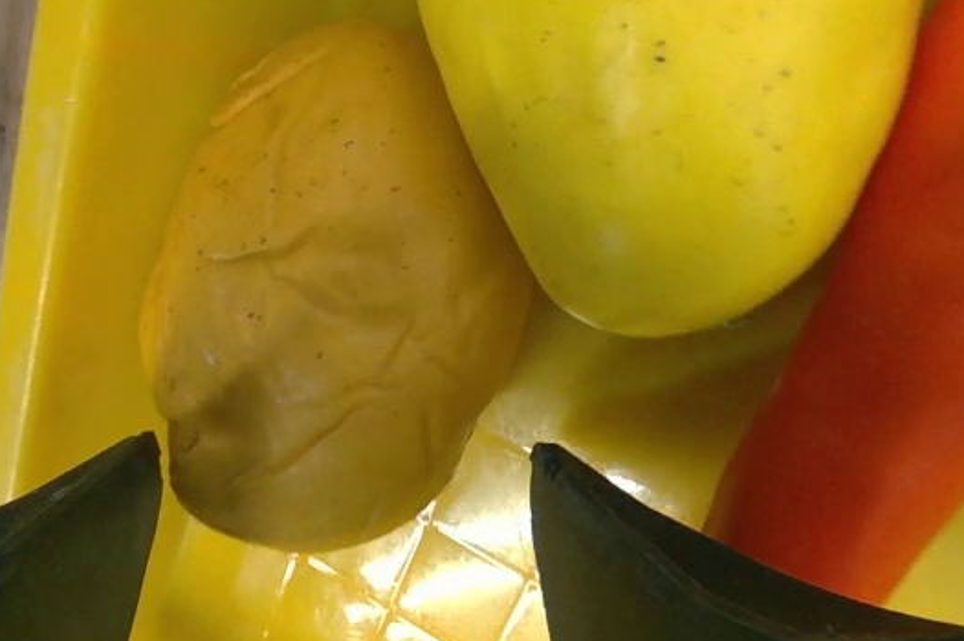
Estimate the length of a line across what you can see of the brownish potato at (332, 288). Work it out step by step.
True size ≈ 5.9 cm
Edges: (165, 231), (517, 351)
Apparent size = √((517 - 165)² + (351 - 231)²) = 372 px
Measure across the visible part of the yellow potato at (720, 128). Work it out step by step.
True size ≈ 4.9 cm
Edges: (462, 128), (889, 128)
Apparent size = 889 - 462 = 427 px
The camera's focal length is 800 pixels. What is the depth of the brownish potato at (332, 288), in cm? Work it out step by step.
Distance = focal length · true size / apparent size = 800 · 5.9 / 372 = 12.7 cm
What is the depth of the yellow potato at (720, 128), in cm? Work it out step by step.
Distance = focal length · true size / apparent size = 800 · 4.9 / 427 = 9.2 cm
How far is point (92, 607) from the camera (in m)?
0.11
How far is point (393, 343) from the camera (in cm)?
11.5
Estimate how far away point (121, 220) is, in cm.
12.9
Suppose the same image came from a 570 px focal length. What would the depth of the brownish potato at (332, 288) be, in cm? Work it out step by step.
Distance = focal length · true size / apparent size = 570 · 5.9 / 372 = 9.0 cm
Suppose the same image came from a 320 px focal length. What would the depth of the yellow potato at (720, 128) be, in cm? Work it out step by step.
Distance = focal length · true size / apparent size = 320 · 4.9 / 427 = 3.7 cm
